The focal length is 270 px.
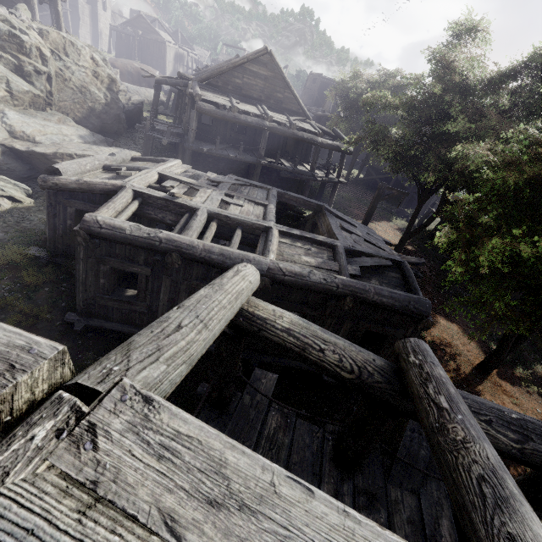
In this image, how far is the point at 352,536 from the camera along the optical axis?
3.52 ft

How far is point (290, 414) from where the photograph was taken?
4.85 metres

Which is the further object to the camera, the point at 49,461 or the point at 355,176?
the point at 355,176

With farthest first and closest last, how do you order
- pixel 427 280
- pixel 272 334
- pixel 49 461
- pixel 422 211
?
pixel 422 211 → pixel 427 280 → pixel 272 334 → pixel 49 461

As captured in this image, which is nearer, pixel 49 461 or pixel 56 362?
pixel 49 461

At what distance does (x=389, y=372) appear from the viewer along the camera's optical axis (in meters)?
3.21

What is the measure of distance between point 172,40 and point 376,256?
6684cm

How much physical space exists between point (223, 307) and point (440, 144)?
56.1ft

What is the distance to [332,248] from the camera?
28.2ft

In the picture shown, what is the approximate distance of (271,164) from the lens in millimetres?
18844

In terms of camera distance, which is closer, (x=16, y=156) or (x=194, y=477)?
(x=194, y=477)

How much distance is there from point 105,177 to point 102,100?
15196mm

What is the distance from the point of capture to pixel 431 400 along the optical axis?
233 centimetres

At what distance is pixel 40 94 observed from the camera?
1526cm

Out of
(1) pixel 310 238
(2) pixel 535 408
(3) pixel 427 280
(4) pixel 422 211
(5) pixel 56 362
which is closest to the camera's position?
(5) pixel 56 362

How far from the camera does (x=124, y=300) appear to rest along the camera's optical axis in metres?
7.13

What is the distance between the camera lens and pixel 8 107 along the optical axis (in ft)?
45.3

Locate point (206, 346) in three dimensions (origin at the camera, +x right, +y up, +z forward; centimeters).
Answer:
(-47, -55, 198)

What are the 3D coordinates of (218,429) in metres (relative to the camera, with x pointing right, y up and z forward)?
(-0.82, -2.51, 4.29)

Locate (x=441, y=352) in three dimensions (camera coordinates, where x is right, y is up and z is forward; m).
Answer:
(7.27, -3.48, 11.55)

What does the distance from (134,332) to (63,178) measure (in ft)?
16.4

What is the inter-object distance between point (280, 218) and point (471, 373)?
1277 cm

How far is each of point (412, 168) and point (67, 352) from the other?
20.2m
